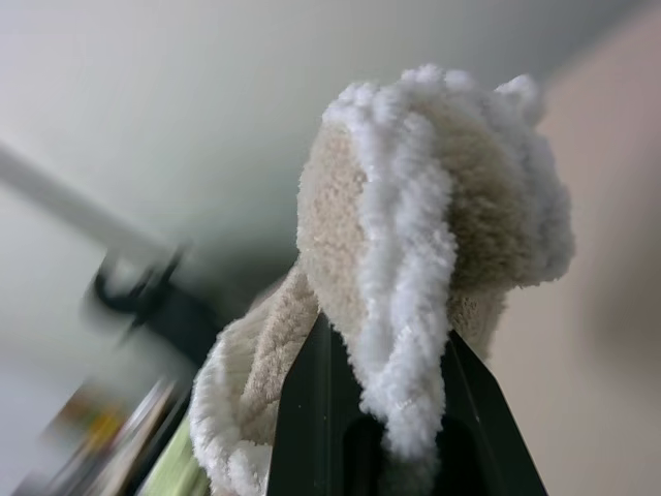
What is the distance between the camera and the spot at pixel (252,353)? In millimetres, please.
108mm
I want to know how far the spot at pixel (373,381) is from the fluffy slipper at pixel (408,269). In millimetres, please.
17mm
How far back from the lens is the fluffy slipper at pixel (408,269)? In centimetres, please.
5.9cm
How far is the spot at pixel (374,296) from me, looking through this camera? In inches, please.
2.4in
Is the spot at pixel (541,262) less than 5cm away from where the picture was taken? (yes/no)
No
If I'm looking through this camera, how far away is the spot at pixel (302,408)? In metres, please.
0.060m
